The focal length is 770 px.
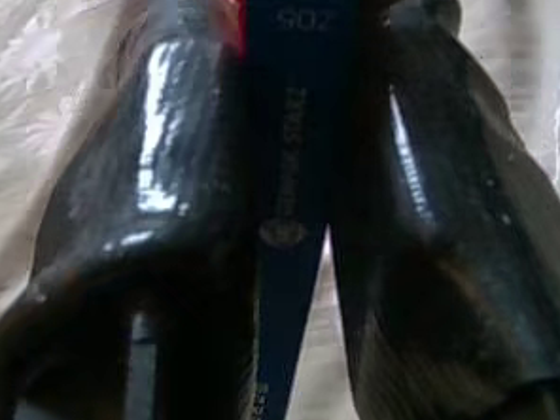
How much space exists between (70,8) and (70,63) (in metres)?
0.069

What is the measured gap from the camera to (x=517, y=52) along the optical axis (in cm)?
36.9

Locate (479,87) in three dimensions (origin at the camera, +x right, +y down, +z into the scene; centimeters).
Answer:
(1.8, -1.1, 6.8)

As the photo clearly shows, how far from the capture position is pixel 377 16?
0.071 meters

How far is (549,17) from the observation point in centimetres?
37.2

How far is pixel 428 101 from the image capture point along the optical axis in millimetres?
64

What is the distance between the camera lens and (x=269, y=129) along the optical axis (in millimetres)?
74

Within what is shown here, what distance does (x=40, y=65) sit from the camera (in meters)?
0.562

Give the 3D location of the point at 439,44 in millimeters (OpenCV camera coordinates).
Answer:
(15, -15, 69)

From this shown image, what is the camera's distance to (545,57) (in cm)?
36.0

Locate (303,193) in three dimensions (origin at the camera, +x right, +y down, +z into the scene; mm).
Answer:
(2, -2, 81)

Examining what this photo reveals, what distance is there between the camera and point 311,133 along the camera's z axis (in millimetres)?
75

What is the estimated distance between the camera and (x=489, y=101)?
2.65 inches
